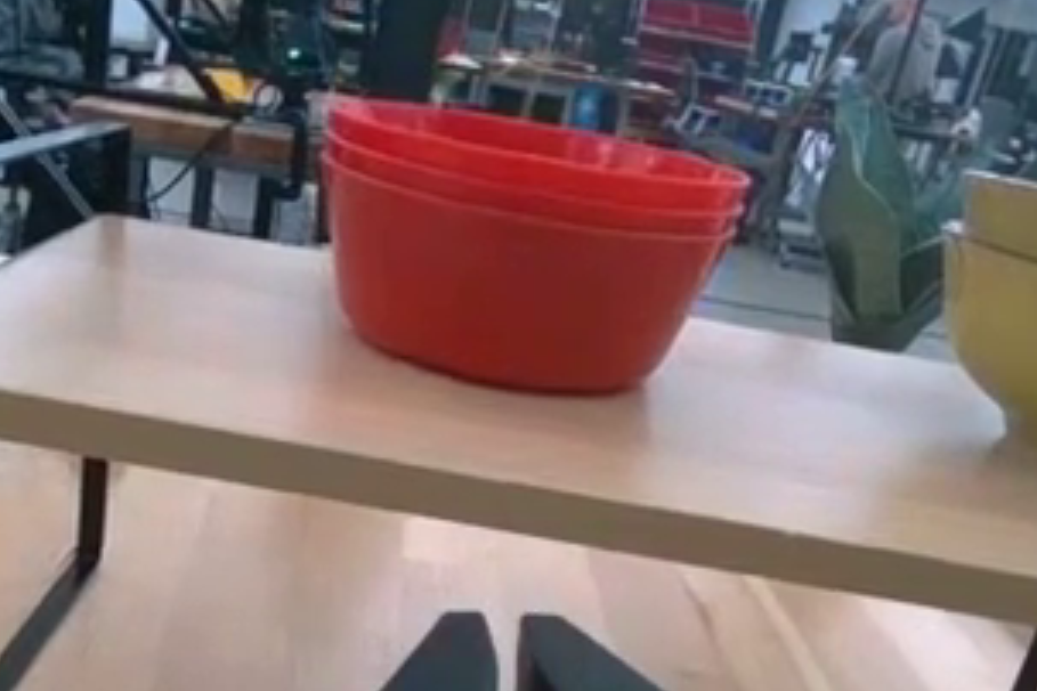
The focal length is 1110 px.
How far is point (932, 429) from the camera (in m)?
0.338
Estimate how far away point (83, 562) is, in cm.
47.1
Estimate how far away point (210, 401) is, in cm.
25.7
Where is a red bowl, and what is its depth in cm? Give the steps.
Location: (528, 302)
Opposite edges: (335, 256), (678, 324)
Span in the image = sqrt((678 - 335)^2 + (324 - 256)^2) = 350 px
Physical span: about 9.7 cm
Depth = focal length * physical span / span in the image = 1110 * 9.7 / 350 = 30.8 cm
